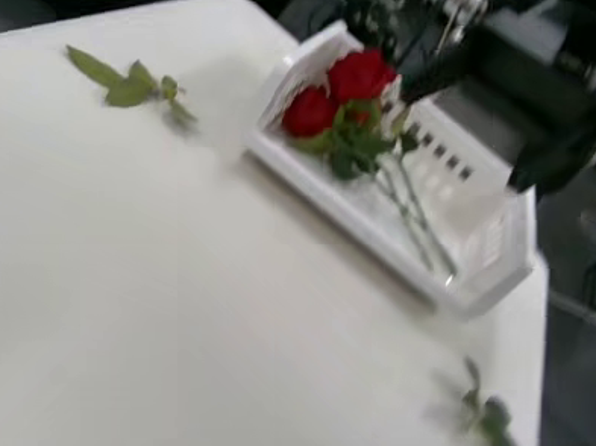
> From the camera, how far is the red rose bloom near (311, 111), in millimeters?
Its depth is about 762 mm.
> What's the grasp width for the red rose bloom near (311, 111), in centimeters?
Approximately 7.2 cm.
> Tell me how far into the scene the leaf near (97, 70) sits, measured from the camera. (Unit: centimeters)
The camera is 66.4 cm from the leaf near (97, 70).
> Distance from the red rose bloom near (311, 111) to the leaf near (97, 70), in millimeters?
Around 269 mm.
